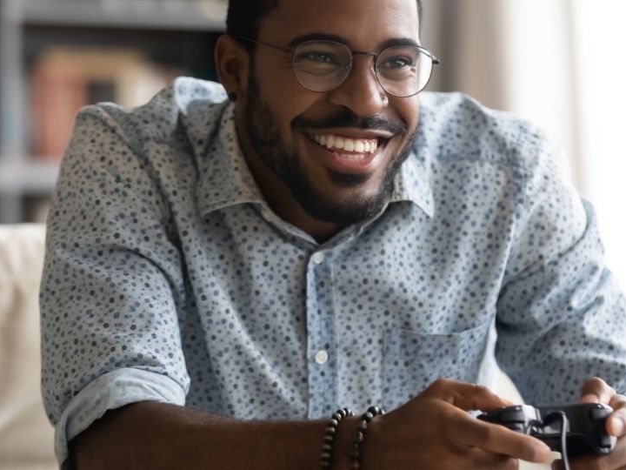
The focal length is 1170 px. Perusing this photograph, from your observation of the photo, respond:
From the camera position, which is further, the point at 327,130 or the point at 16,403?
the point at 16,403

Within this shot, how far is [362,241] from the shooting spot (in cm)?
147

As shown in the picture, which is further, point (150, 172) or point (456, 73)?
point (456, 73)

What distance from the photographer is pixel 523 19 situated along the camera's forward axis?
3324 mm

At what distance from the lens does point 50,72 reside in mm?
3829

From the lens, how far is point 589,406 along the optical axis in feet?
3.48

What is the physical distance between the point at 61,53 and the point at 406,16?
8.72 ft

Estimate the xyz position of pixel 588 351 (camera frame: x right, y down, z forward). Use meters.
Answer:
(0.34, 0.14, 1.43)

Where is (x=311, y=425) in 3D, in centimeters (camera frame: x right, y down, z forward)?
(0, 17, 107)

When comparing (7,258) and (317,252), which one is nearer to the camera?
(317,252)

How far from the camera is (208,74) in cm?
401

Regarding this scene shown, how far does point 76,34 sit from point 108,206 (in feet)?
9.05

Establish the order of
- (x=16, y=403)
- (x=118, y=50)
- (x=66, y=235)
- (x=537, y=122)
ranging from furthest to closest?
(x=118, y=50), (x=537, y=122), (x=16, y=403), (x=66, y=235)

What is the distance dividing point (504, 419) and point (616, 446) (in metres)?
0.16

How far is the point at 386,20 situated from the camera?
1.36m

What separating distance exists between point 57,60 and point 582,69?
171 cm

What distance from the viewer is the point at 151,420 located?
3.76 ft

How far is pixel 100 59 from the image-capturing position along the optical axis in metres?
3.87

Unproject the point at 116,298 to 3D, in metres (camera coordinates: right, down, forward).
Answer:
(-0.21, 0.07, 1.27)

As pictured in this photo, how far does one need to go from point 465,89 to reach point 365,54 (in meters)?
2.32

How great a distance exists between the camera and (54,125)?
3838 millimetres

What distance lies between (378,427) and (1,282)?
2.79 ft

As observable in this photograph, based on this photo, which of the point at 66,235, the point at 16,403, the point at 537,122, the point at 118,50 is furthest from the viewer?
the point at 118,50
